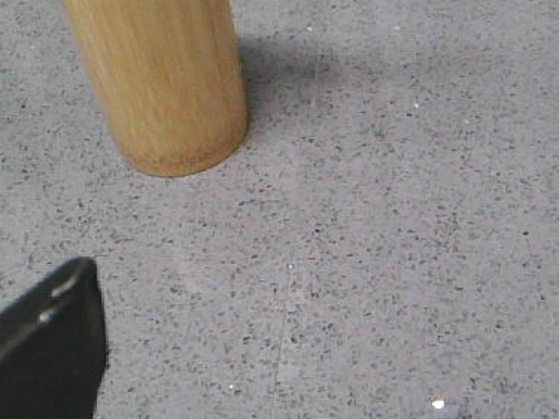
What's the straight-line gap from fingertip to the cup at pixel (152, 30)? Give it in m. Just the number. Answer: 0.237
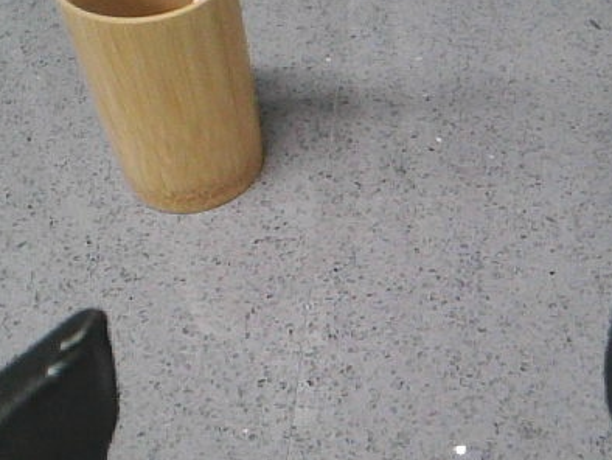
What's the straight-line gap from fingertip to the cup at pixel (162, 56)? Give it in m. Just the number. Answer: 0.237
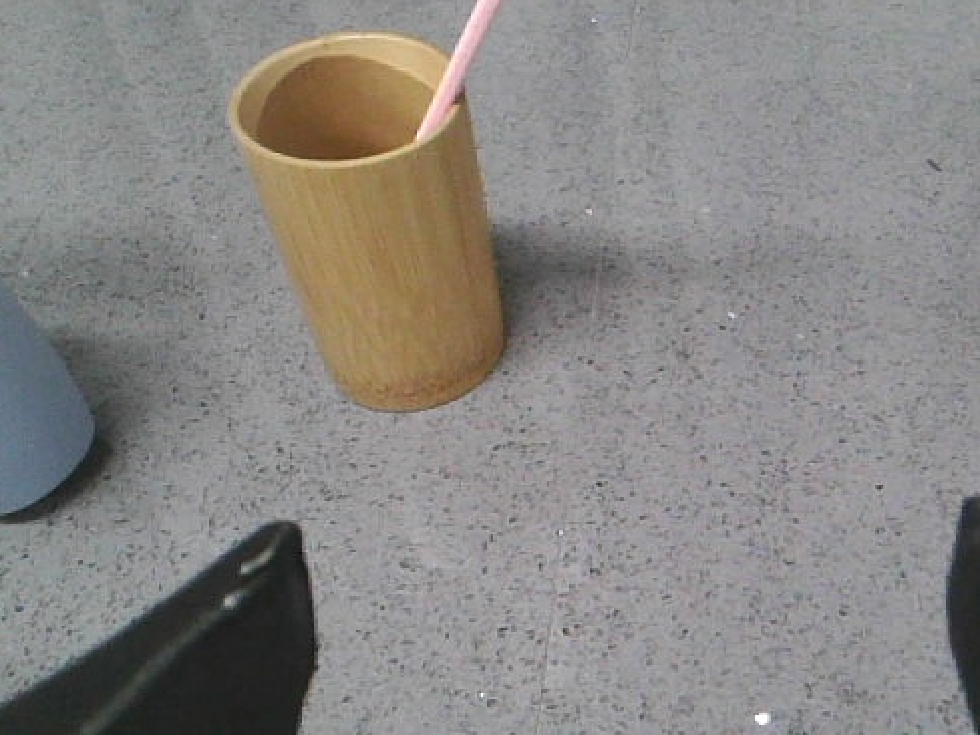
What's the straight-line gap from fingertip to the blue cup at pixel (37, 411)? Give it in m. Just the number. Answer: 0.337
